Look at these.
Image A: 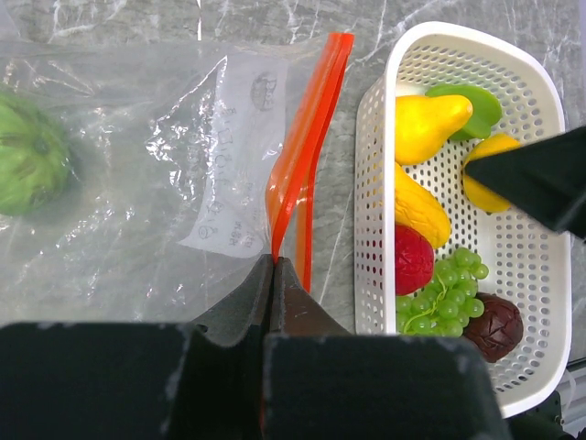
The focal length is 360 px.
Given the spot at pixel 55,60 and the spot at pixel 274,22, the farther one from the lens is the spot at pixel 274,22.
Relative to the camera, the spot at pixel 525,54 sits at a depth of 36.0 cm.
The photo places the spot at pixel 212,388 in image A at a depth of 4.8 cm.
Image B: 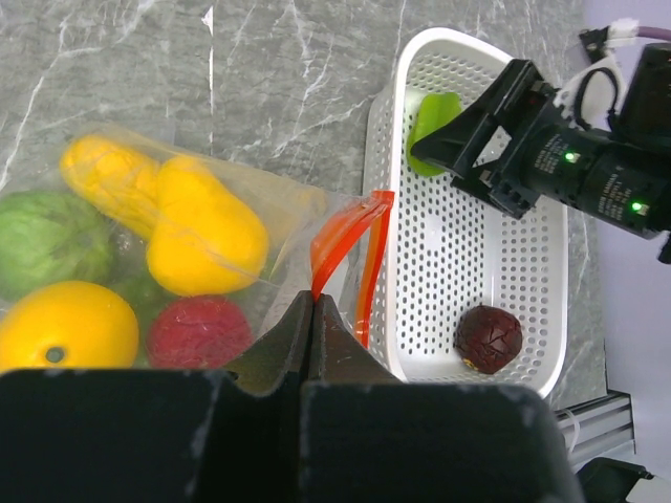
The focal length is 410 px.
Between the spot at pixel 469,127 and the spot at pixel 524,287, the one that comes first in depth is the spot at pixel 469,127.
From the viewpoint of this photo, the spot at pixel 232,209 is 26.9 cm away.
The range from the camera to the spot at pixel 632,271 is 64.2 cm.
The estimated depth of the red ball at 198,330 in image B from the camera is 25.7 cm.
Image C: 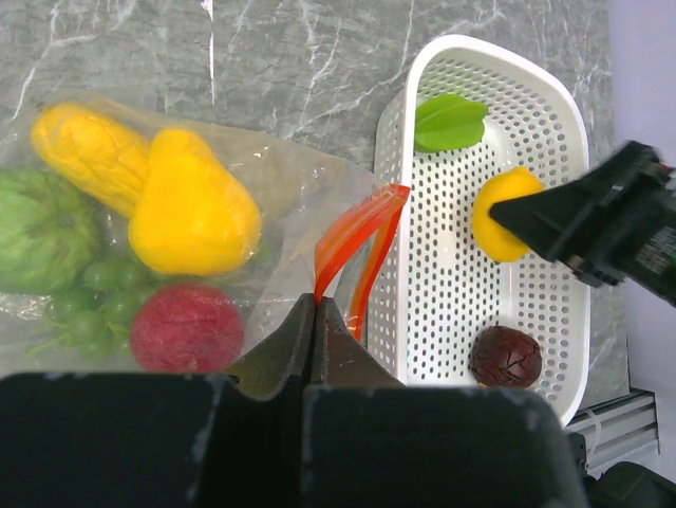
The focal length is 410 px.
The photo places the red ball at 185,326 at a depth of 25.0 cm.
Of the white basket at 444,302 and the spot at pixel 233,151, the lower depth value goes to the spot at pixel 233,151.
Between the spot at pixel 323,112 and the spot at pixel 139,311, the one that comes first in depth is the spot at pixel 139,311.
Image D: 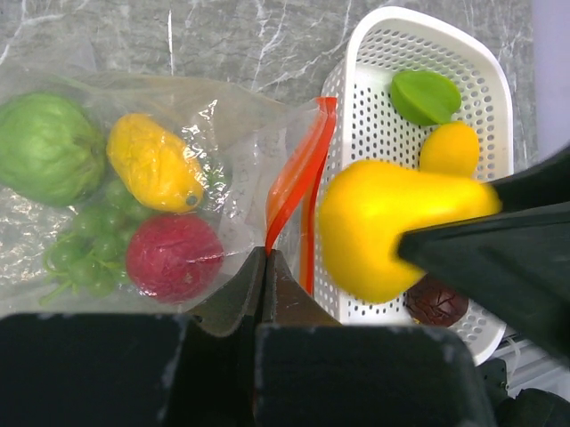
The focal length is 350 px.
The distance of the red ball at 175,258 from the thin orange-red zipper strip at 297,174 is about 15.3 cm.
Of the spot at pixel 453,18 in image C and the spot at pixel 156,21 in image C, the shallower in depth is the spot at pixel 156,21 in image C.
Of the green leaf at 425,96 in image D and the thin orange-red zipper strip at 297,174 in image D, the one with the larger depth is the green leaf.
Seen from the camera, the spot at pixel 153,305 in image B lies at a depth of 27.1 cm.
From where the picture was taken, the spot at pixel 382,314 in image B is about 33.3 cm away.
